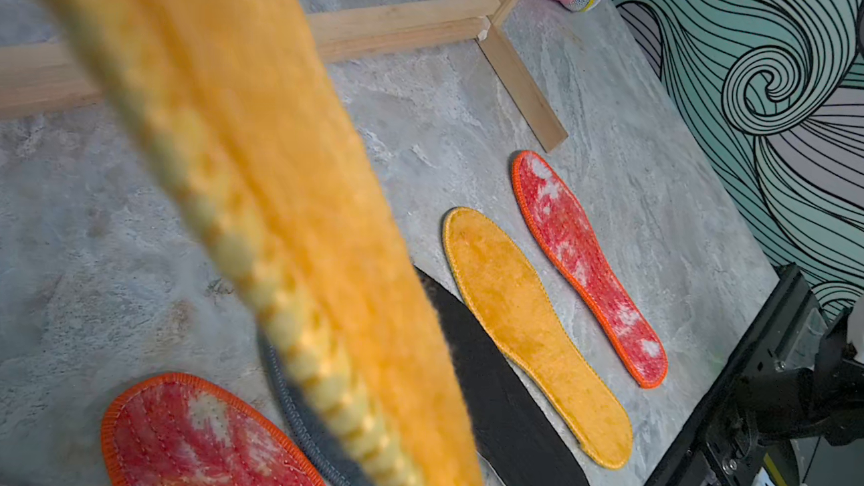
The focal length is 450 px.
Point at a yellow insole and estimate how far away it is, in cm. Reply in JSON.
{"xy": [501, 289], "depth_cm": 35.9}
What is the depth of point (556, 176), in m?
0.445
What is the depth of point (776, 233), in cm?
67.9
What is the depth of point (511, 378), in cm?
33.8
